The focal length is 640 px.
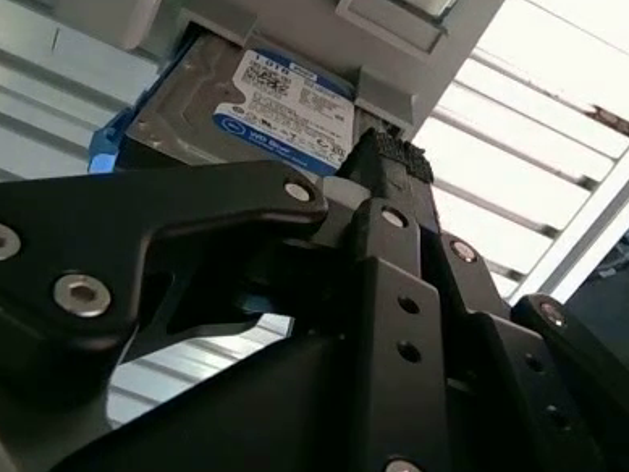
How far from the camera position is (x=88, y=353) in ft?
0.23

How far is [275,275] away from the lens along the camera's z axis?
113 mm

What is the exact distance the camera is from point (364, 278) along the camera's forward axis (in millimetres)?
99

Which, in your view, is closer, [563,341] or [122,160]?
[563,341]

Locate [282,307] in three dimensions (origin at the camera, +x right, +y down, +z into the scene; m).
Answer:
(-0.006, 0.013, 0.115)

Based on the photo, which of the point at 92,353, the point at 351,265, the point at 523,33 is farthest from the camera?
the point at 523,33

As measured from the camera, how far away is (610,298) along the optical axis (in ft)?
4.75

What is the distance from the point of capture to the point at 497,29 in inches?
13.08

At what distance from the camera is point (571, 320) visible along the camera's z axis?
122 millimetres

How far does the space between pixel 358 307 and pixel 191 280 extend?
0.03 m

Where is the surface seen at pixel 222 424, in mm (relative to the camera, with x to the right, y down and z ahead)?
(-10, 21, 74)

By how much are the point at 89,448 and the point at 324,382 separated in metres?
0.03

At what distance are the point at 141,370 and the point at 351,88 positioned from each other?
11.38 inches

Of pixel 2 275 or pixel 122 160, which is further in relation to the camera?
pixel 122 160

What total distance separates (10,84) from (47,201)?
1.092 feet

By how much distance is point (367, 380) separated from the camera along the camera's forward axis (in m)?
0.08

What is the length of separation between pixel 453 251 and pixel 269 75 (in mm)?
192

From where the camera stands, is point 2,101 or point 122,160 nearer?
point 122,160

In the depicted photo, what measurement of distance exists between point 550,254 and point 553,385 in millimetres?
339

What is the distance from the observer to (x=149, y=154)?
217 millimetres

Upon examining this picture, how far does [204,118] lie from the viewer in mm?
242

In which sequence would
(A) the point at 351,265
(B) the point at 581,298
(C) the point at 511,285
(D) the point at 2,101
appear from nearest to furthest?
(A) the point at 351,265, (D) the point at 2,101, (C) the point at 511,285, (B) the point at 581,298

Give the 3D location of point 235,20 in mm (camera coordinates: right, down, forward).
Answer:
(-39, -106, 313)
